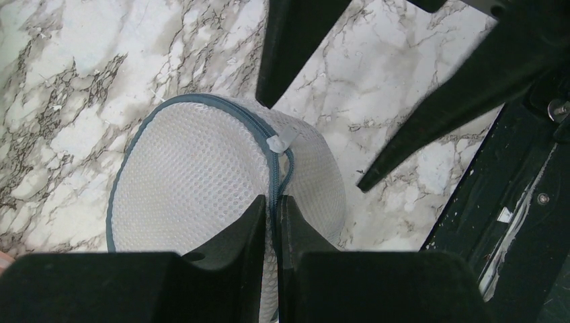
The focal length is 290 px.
Prompt: Compared with the laundry bag at x=194, y=178, is the marble counter at x=67, y=88 farther from the camera? Return a boolean.
Response: True

Prompt: Tell me how far into the scene pixel x=548, y=28 sits, measured from the camera. [inches]
Response: Approximately 2.6 inches.

Prompt: Depth comparison between pixel x=23, y=101 and pixel x=223, y=155: which is farther?
Response: Pixel x=23, y=101.

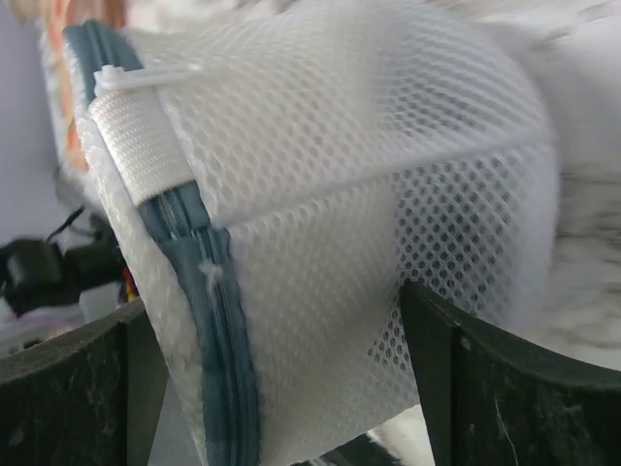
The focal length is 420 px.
Prompt: Compared with pixel x=27, y=418, is the laundry bag at x=360, y=194 farther from the camera? Return a boolean.
Response: True

Prompt: Tell me how far into the scene pixel x=426, y=102 sits, measured from the camera. [inches]
Response: Approximately 5.3 inches.

Prompt: Depth comparison between pixel x=571, y=100 and pixel x=22, y=428: which is farther?
Response: Pixel x=571, y=100.

